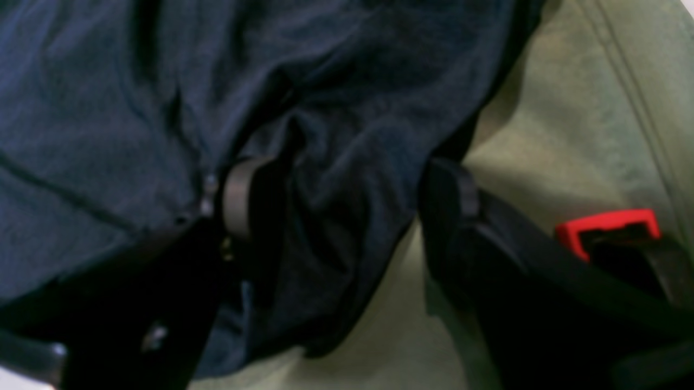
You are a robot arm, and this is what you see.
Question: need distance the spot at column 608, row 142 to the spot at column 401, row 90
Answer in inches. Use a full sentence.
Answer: Taking depth into account, the spot at column 608, row 142 and the spot at column 401, row 90 are 3 inches apart.

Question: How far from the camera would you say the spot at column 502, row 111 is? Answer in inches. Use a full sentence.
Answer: The camera sees the spot at column 502, row 111 at a depth of 4 inches.

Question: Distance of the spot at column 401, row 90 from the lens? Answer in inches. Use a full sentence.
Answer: Relative to the camera, the spot at column 401, row 90 sits at a depth of 5 inches.

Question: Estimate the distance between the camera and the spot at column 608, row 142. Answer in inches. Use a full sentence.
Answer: In camera coordinates, the spot at column 608, row 142 has a depth of 4 inches.

